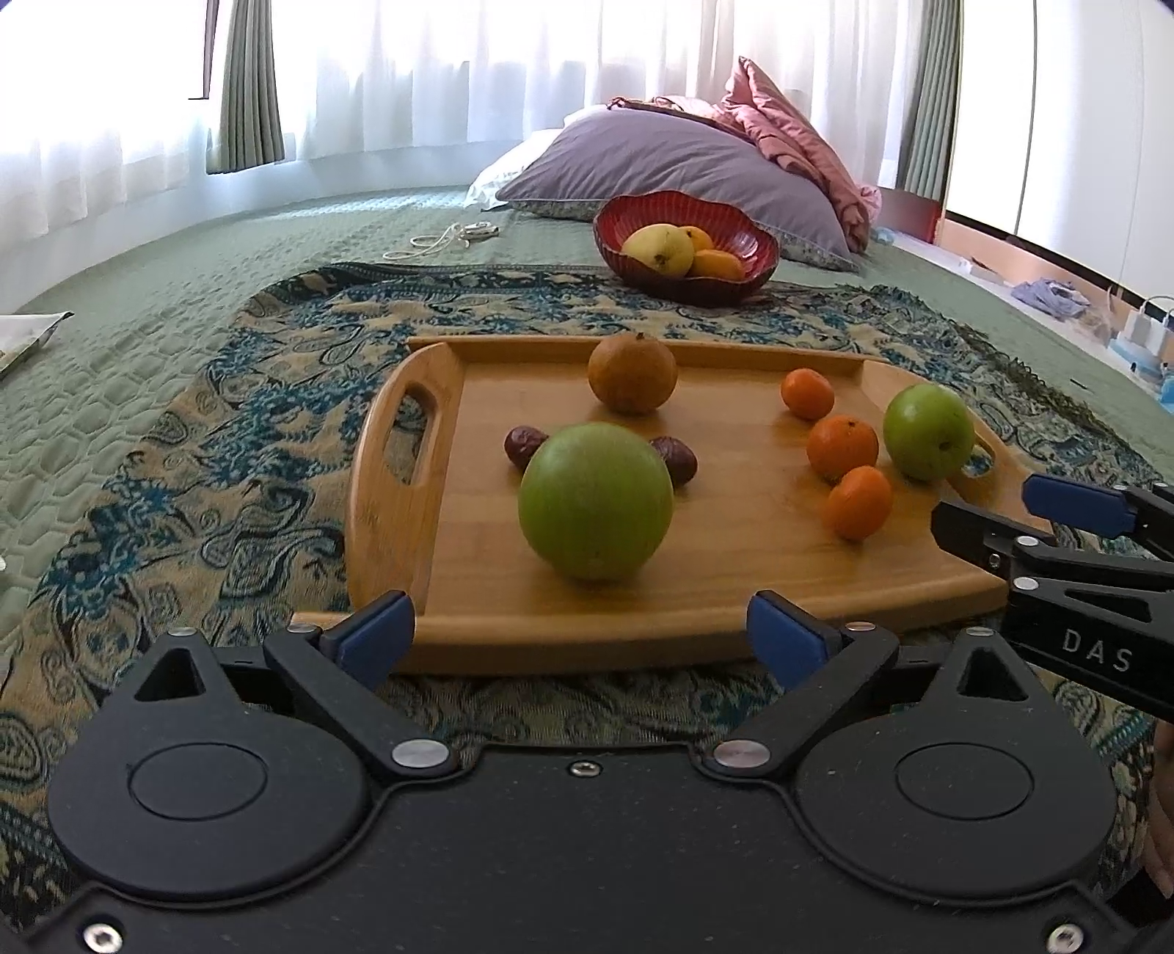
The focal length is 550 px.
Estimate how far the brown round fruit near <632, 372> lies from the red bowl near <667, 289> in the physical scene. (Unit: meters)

Around 0.282 meters, point to point.

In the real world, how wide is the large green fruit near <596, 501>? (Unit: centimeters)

The large green fruit near <596, 501>: about 5.6 centimeters.

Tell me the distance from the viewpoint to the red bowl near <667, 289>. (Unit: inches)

Depth: 21.4 inches.

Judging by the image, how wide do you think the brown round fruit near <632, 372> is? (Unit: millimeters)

Maybe 53 millimeters.

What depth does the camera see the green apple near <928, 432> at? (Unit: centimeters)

25.8 centimeters or so.

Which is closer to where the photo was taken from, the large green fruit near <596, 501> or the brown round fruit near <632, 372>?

I'd say the large green fruit.

